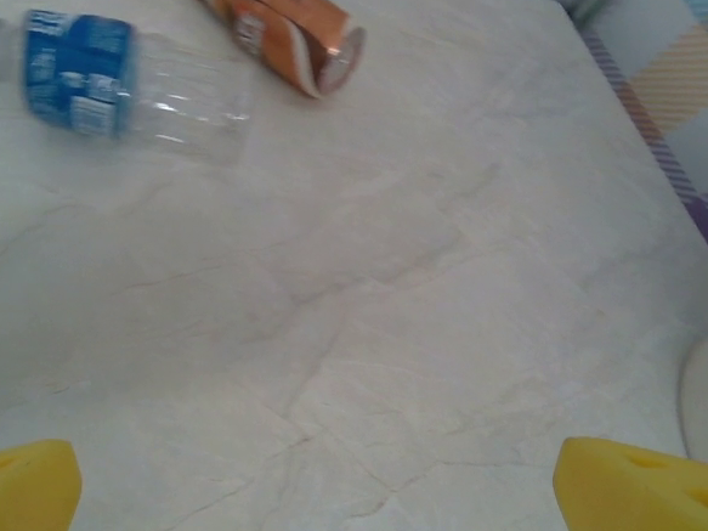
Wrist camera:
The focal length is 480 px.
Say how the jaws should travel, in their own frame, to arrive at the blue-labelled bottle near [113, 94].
10.5 cm to the left / 5.3 cm up / 20.0 cm forward.
